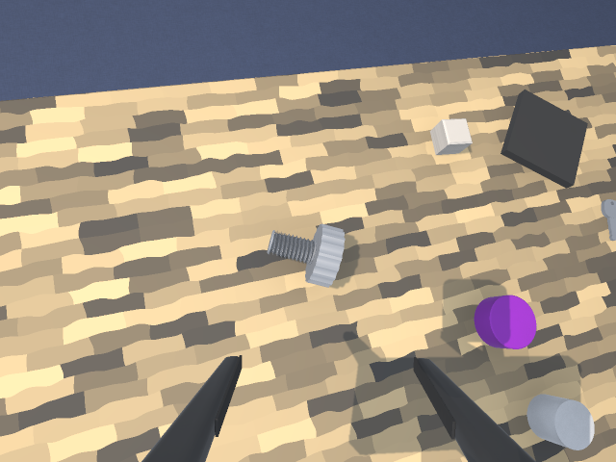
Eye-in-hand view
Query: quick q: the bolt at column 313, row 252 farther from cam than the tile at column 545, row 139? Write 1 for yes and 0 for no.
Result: 0
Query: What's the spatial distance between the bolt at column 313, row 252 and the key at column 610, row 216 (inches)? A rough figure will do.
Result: 13in.
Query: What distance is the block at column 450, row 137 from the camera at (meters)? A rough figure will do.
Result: 0.36m.
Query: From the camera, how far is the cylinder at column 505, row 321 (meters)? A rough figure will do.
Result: 0.33m.
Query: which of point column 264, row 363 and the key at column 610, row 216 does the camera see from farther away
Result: The key at column 610, row 216.
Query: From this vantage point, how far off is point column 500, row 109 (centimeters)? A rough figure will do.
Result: 41cm.
